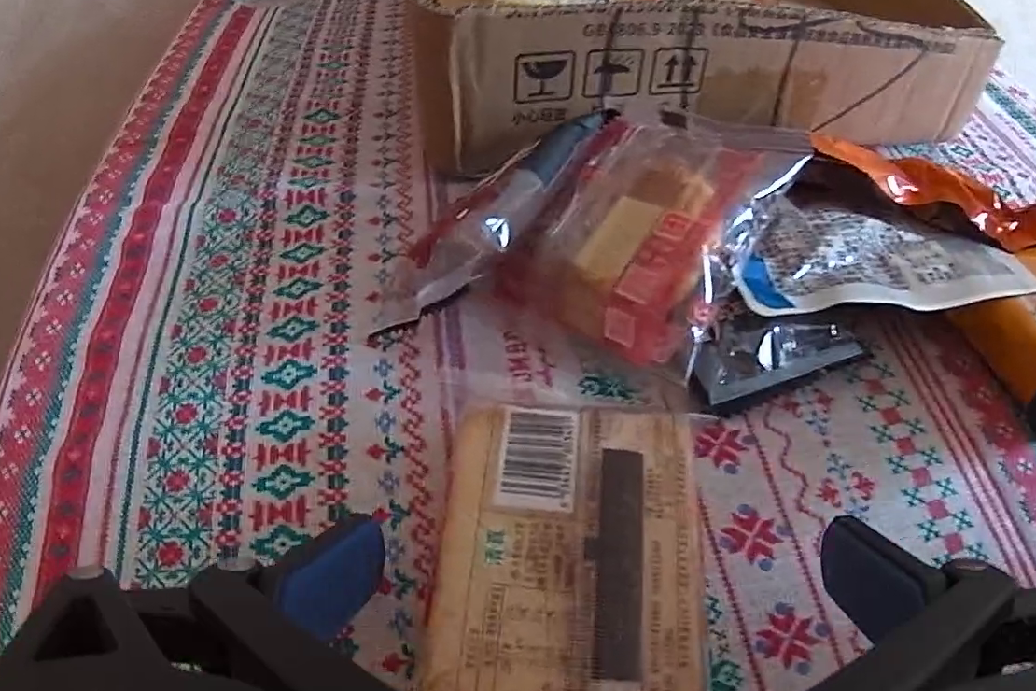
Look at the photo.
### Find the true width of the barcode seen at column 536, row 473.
Just about 1.7 centimetres.

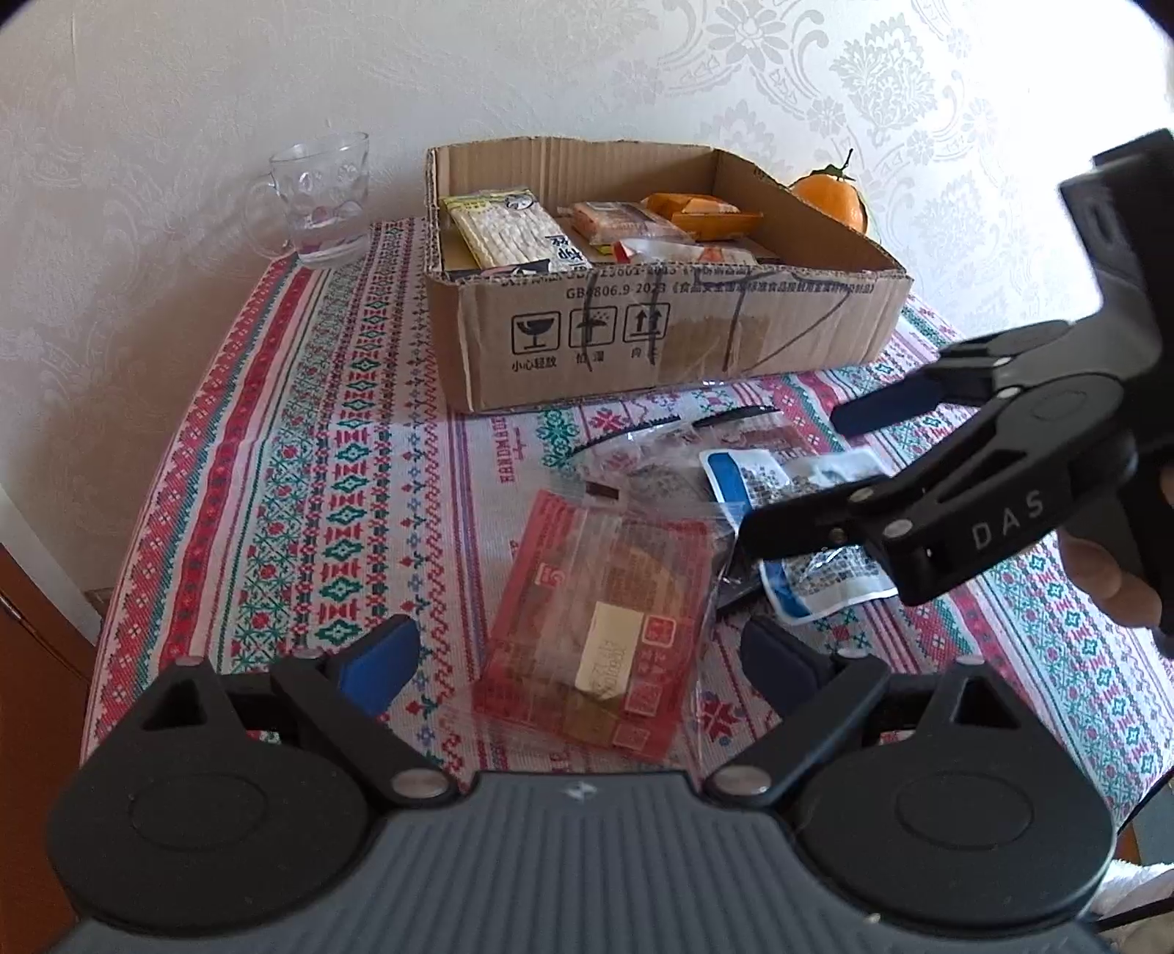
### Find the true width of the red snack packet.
Just about 6.0 centimetres.

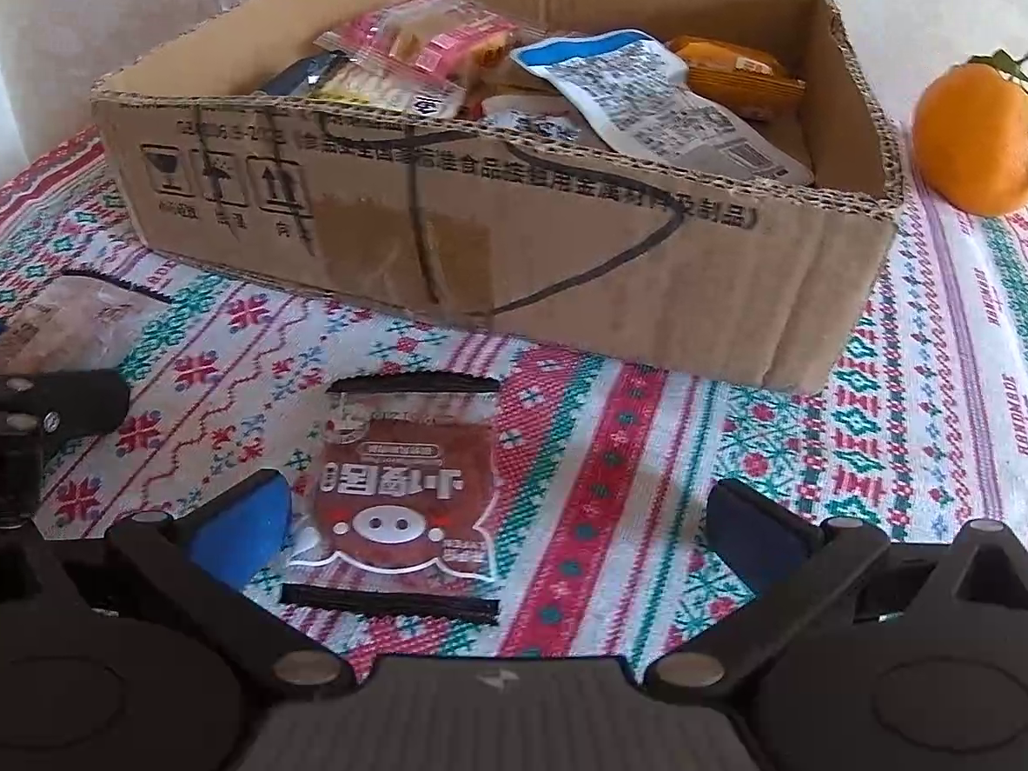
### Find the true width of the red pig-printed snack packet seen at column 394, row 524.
Just about 4.7 centimetres.

